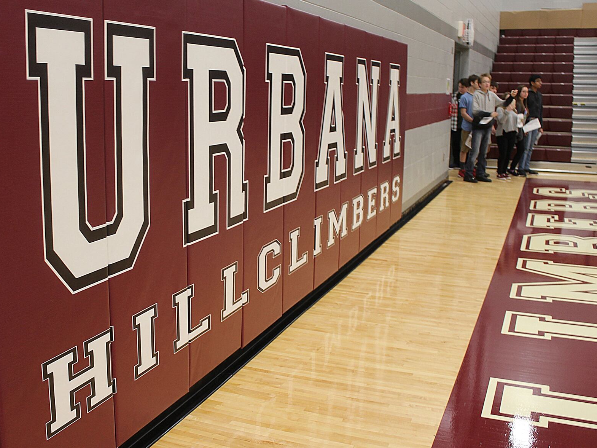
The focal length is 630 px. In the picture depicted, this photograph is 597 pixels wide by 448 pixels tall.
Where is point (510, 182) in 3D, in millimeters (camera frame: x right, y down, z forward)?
(3066, -596, 9095)

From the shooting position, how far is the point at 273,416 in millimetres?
2528

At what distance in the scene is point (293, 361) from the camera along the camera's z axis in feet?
10.1

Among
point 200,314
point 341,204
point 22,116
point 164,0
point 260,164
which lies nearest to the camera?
point 22,116

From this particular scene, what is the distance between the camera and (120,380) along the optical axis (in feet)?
6.96

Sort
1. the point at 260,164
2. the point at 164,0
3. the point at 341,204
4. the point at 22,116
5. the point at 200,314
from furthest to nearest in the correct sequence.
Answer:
1. the point at 341,204
2. the point at 260,164
3. the point at 200,314
4. the point at 164,0
5. the point at 22,116

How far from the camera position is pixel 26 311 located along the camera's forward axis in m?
1.71

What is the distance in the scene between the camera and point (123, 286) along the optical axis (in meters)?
2.09

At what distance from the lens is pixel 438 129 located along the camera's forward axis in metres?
8.11

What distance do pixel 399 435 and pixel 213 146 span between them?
1.37m

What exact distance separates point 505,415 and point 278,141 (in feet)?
5.52

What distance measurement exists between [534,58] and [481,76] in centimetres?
604

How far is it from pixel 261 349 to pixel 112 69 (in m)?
1.71

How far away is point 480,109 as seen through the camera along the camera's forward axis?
856 centimetres

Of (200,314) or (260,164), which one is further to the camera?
(260,164)

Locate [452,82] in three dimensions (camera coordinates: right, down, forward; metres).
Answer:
(2.25, -2.06, 9.15)

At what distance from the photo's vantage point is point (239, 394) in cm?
272

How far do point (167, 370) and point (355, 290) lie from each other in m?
1.99

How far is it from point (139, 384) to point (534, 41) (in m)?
14.6

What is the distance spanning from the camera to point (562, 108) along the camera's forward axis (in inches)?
473

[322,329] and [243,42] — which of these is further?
[322,329]

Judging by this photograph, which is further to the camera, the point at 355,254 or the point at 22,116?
the point at 355,254

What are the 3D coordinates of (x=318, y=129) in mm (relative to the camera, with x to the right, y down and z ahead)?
(123, -576, 3832)
